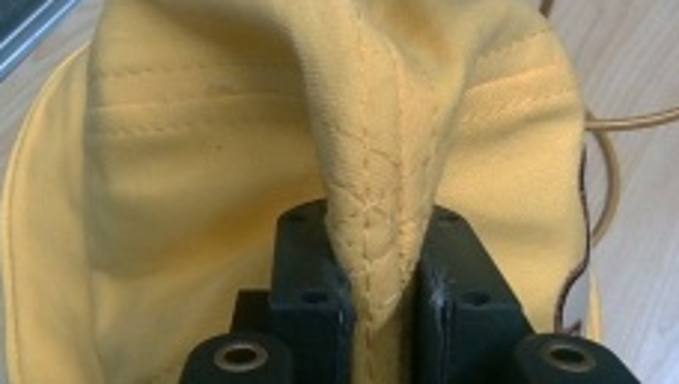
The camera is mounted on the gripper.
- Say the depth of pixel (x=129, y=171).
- 139 mm.
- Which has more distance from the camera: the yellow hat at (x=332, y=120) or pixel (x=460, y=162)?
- Pixel (x=460, y=162).
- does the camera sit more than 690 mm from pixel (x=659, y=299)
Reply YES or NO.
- NO.
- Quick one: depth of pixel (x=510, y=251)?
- 140 mm.
